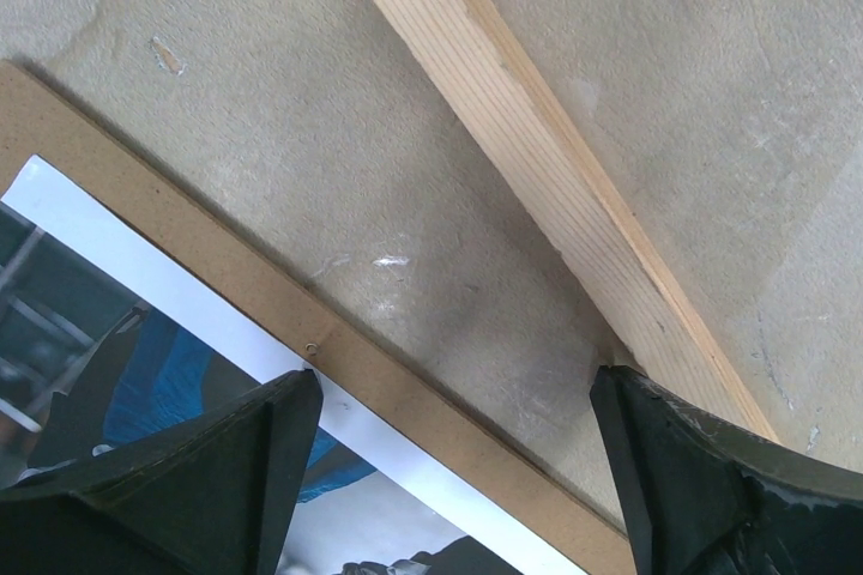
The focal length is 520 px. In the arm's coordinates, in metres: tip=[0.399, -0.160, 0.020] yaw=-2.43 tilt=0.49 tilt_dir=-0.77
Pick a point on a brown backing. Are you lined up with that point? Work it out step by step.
Brown backing: at (25, 125)
Where the gripper would land: (462, 369)
Offset right in the image ≈ -0.109 m
Offset up in the image ≈ 0.070 m
Image right, in the arm's axes = (cos(yaw), sin(yaw)) = (cos(-2.43), sin(-2.43)) = (-0.757, -0.653)
Image up, in the arm's axes = (-sin(yaw), cos(yaw)) = (0.653, -0.757)
Move = offset right * image right + offset up * image up = -0.109 * (-0.757, -0.653) + 0.070 * (0.653, -0.757) = (0.128, 0.018) m
Target = tip + move = (0.399, -0.160) + (0.128, 0.018) = (0.527, -0.142) m
Distance to move = sqrt(0.128^2 + 0.018^2) = 0.129 m
Lined up (within 0.02 m)? 0.129 >= 0.02, so no
